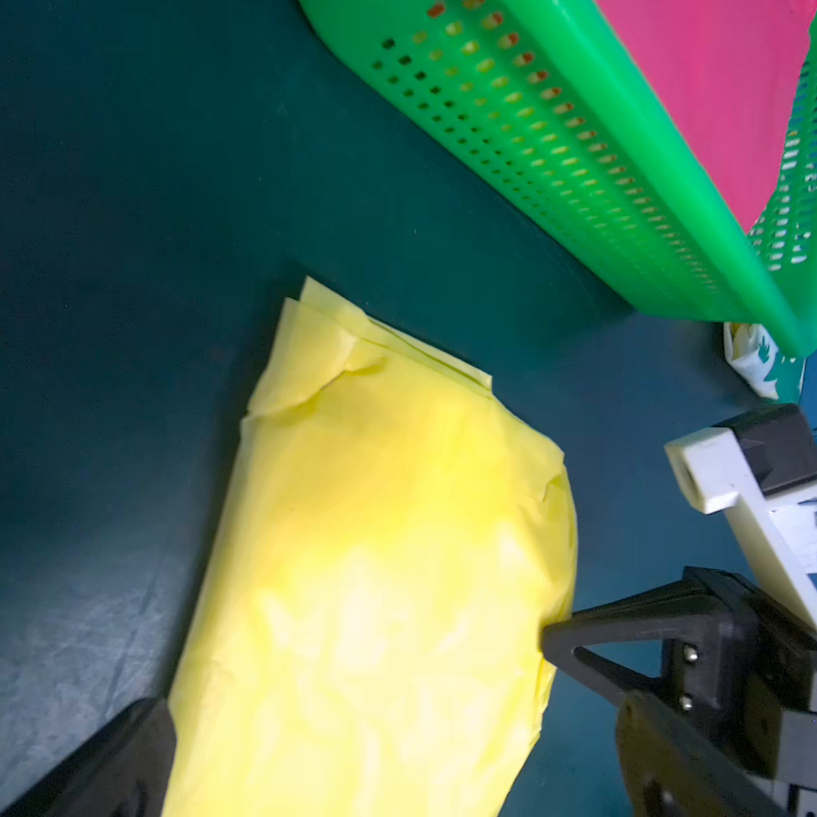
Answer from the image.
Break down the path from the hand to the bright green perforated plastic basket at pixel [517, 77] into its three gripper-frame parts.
0.035 m right, 0.113 m up and 0.105 m forward
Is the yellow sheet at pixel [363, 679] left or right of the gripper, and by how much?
0.014 m left
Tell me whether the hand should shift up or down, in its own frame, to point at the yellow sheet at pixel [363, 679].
Down
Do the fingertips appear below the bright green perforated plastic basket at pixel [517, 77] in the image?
Yes
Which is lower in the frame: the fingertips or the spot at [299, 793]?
The spot at [299, 793]
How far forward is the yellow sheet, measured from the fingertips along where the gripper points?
Around 0.051 m
